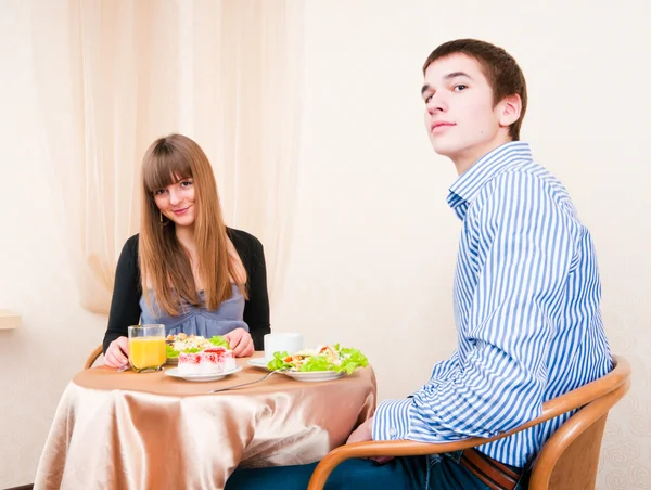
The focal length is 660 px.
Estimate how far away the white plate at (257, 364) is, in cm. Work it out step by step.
Opposite edges: (247, 363), (267, 363)
Actual span ≈ 5.2 cm
Span in the image = 267 - 247 = 20 px
Depth = focal length * actual span / span in the image = 660 * 5.2 / 20 = 171.6 cm
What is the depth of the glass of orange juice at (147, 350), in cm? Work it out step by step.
Opposite edges: (147, 324), (147, 370)
Actual span ≈ 12.3 cm
Span in the image = 370 - 324 = 46 px
Depth = focal length * actual span / span in the image = 660 * 12.3 / 46 = 176.5 cm
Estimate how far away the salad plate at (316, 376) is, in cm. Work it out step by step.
Opposite edges: (280, 374), (344, 374)
Actual span ≈ 15.4 cm
Span in the image = 344 - 280 = 64 px
Depth = focal length * actual span / span in the image = 660 * 15.4 / 64 = 158.8 cm
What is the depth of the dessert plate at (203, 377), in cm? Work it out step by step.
Opposite edges: (164, 372), (238, 371)
Actual span ≈ 17.8 cm
Span in the image = sqrt((238 - 164)^2 + (372 - 371)^2) = 74 px
Depth = focal length * actual span / span in the image = 660 * 17.8 / 74 = 158.8 cm
